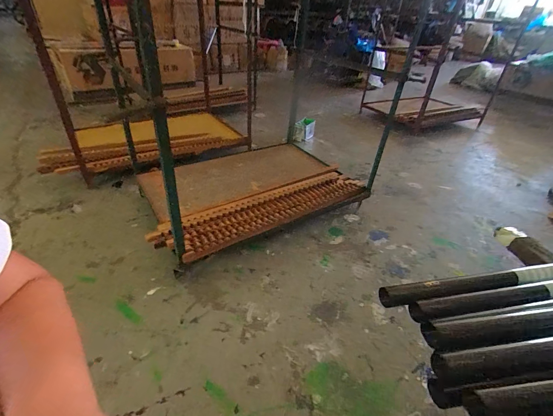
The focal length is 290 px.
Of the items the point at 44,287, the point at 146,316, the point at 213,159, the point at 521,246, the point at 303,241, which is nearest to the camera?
the point at 44,287

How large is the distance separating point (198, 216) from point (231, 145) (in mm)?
713

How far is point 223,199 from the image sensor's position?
49.61 inches

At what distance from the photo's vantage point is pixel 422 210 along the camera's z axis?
1441mm

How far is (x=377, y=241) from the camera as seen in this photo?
4.105 ft

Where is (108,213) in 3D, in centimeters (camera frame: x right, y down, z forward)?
(-76.3, 2.4, 131.0)

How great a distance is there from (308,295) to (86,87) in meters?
2.33

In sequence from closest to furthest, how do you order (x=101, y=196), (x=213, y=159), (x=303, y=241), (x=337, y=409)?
(x=337, y=409) → (x=303, y=241) → (x=101, y=196) → (x=213, y=159)

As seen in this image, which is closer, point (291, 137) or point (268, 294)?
point (268, 294)

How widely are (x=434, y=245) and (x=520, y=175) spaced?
102.3 centimetres

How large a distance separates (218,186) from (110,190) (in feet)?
1.75

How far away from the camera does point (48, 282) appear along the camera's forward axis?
284mm

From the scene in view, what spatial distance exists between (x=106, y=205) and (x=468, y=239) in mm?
1632

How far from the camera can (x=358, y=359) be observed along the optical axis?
2.777ft

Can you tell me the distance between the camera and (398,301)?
13.55 inches

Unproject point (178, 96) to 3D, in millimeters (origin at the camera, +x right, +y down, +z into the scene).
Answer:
(-799, -910, 2354)

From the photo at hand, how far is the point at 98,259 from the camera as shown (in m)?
1.15

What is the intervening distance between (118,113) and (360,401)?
2.20 m

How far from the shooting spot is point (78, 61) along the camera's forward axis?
2282 mm

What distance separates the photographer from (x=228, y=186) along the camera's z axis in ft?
4.55

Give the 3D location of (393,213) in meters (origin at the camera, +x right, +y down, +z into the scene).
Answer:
(0.570, 0.026, 1.410)

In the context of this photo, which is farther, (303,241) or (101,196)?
(101,196)

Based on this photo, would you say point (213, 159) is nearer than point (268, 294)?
No
